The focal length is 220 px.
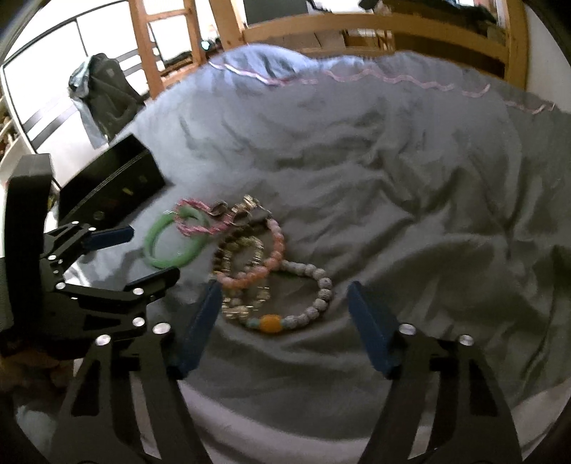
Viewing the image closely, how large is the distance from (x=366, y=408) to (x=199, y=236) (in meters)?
0.20

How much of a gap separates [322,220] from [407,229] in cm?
6.9

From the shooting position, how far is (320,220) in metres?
0.17

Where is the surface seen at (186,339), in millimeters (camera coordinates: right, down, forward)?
(-36, 40, 68)

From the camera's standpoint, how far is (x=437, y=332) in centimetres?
10.3

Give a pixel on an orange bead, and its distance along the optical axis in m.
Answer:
(272, 323), 0.133 m

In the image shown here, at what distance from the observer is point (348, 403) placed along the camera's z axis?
0.09 meters

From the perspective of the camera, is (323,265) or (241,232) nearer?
(323,265)

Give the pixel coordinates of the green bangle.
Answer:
(156, 260)

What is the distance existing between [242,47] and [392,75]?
16.66 inches

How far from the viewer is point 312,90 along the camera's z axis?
338 mm

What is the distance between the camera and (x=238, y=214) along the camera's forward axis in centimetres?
20.2

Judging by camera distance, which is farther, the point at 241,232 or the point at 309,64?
the point at 309,64

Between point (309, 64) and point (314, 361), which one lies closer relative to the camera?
point (314, 361)

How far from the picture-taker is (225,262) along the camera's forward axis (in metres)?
0.17

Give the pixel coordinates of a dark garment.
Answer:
(106, 96)

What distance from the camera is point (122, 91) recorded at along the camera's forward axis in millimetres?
862

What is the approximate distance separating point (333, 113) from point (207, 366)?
1.014 feet

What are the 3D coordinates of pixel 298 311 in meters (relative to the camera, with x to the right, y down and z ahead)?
(0.008, 0.053, 0.138)

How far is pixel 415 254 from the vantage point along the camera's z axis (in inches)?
4.91
